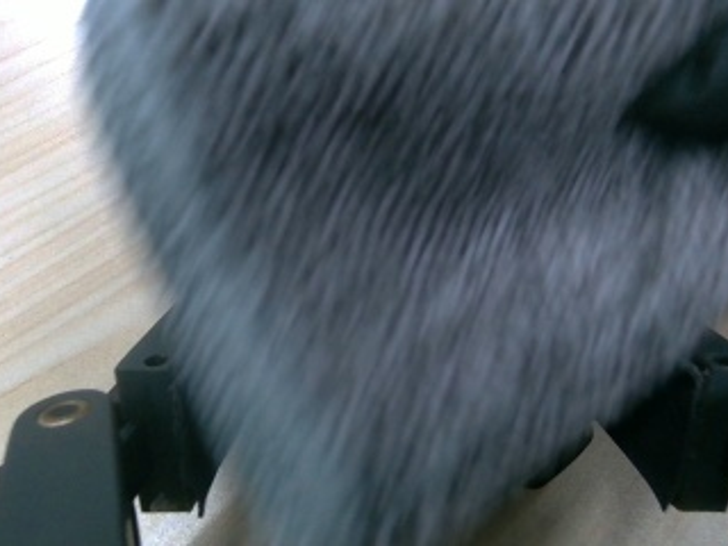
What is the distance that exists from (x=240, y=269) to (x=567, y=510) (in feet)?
0.254

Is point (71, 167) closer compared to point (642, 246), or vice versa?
point (642, 246)

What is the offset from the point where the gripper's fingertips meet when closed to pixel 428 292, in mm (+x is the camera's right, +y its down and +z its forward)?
(-2, -5, -50)

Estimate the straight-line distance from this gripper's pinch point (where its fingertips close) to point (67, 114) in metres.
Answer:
0.116

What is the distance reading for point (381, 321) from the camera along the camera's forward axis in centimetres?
6.1

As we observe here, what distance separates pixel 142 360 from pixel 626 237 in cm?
6.7

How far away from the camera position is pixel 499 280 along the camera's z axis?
66mm

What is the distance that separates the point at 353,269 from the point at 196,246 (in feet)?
0.061

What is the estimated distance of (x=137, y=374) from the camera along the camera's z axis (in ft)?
0.201

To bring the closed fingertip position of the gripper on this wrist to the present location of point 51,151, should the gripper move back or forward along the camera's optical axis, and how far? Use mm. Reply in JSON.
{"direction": "forward", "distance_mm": 24}

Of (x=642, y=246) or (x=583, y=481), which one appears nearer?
(x=642, y=246)

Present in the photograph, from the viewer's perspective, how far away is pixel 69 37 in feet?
0.533

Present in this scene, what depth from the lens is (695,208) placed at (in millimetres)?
67

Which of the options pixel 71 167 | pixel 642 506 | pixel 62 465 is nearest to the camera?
pixel 62 465

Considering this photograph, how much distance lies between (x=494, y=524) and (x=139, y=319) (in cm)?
8.6

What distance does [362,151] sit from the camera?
0.061 m

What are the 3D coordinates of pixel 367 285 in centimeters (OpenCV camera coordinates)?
(0.0, 0.2, 6.2)

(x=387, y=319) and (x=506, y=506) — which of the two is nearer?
(x=387, y=319)

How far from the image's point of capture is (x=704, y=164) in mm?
67

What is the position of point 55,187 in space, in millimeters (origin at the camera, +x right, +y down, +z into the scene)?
(-82, -23, 131)

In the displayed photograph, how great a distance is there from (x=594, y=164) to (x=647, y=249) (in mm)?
14

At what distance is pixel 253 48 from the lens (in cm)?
5.5

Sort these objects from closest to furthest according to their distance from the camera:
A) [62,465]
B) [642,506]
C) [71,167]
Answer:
[62,465], [642,506], [71,167]

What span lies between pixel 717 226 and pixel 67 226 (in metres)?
0.136

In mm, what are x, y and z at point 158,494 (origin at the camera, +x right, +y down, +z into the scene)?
(-26, 28, 63)

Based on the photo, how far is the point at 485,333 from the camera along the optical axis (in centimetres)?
6.4

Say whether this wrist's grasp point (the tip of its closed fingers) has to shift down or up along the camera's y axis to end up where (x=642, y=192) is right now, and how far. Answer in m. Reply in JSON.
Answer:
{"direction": "up", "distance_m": 0.019}
